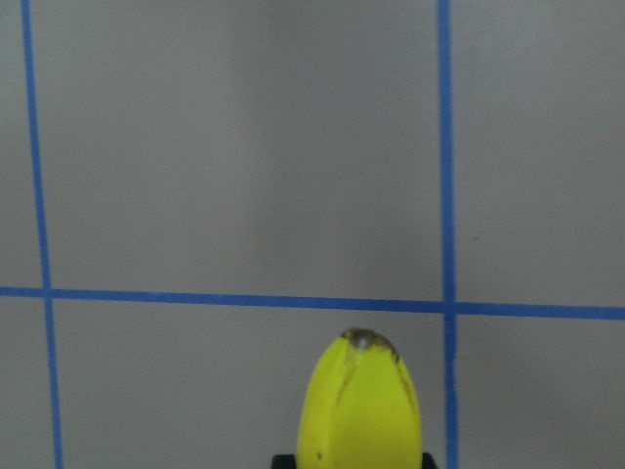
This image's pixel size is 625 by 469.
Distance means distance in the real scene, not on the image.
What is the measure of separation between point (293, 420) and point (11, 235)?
34.7cm

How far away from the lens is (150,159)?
0.426m

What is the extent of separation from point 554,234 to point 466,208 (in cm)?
6.8

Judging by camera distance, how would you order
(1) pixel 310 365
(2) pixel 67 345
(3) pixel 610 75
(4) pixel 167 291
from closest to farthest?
(3) pixel 610 75
(1) pixel 310 365
(4) pixel 167 291
(2) pixel 67 345

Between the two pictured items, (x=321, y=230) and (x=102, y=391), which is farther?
(x=102, y=391)

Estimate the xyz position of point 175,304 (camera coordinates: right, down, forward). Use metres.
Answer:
(-0.131, 0.068, 0.429)

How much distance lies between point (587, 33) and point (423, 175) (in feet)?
0.515

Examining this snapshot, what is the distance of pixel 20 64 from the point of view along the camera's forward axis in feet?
1.491

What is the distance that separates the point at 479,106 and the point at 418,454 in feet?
0.979

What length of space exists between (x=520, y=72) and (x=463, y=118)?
53 millimetres

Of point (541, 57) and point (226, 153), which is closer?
point (541, 57)

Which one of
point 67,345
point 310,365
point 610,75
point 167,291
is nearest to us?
point 610,75

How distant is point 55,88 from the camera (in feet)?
1.464

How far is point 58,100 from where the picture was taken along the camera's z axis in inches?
17.58

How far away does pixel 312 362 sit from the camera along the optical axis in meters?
0.400

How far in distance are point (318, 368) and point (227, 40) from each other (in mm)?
349

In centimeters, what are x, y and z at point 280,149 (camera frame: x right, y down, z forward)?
(-2.8, -7.4, 39.5)

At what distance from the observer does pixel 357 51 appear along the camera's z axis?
0.375 metres

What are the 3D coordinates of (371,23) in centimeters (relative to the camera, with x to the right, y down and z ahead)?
(4.8, -17.2, 37.1)

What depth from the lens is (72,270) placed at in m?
0.454

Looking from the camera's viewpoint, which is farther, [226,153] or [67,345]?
[67,345]

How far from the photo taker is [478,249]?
0.362 metres

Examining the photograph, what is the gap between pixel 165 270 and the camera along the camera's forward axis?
0.429 m
